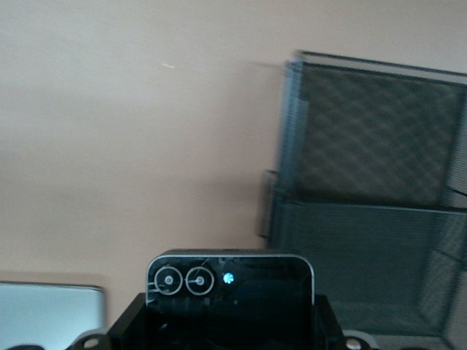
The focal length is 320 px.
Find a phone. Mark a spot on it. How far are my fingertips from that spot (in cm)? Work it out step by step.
Where the fingertips would meet: at (234, 307), depth ≈ 16.4 cm
Phone: at (231, 311), depth ≈ 13.4 cm
Forward = object depth - fingertip depth = 13.4 - 16.4 = -3.0 cm
Right of the fingertips ≈ 0.0 cm
Down from the fingertips ≈ -0.9 cm
Distance = √(forward² + right² + down²) = √((-3.0)² + 0.0² + (-0.9)²) = 3.1 cm
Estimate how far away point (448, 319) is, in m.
0.409
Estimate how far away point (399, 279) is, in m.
0.463
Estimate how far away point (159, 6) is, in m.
0.364
